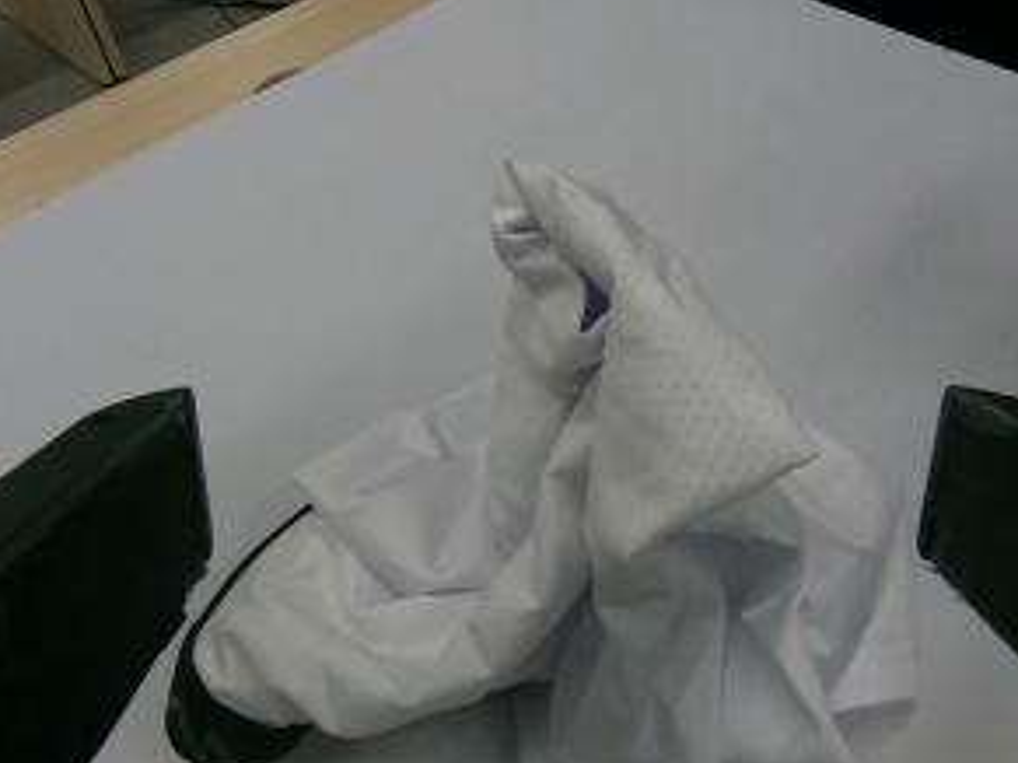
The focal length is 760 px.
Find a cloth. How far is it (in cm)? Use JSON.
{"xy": [599, 530], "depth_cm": 13.1}
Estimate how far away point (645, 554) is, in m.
0.127
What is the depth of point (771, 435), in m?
0.118
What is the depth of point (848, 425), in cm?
27.5
